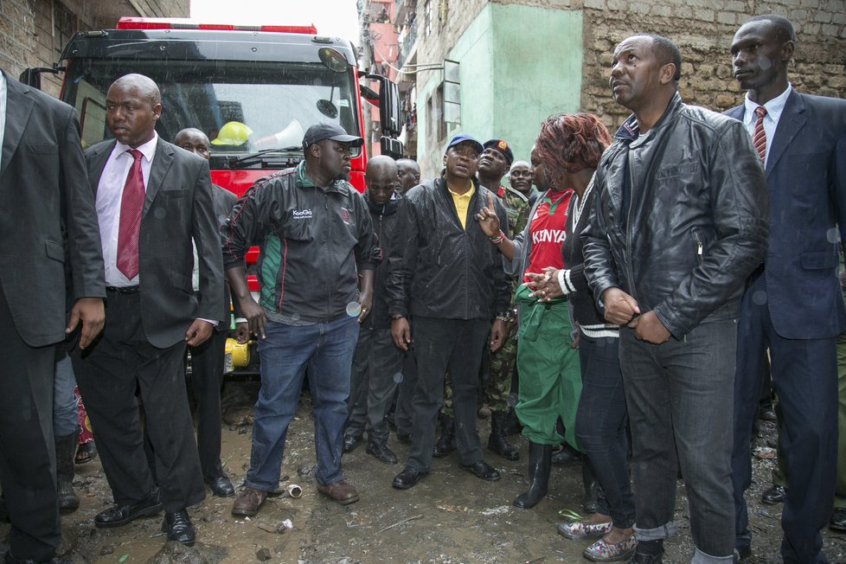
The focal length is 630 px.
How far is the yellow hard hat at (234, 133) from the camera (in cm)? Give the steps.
Opposite edges: (210, 143), (252, 131)
Physical size ≈ 34.7 cm
Size in the image = sqrt((252 - 210)^2 + (143 - 131)^2) = 44 px
Depth = focal length * physical size / size in the image = 630 * 34.7 / 44 = 496.8 cm
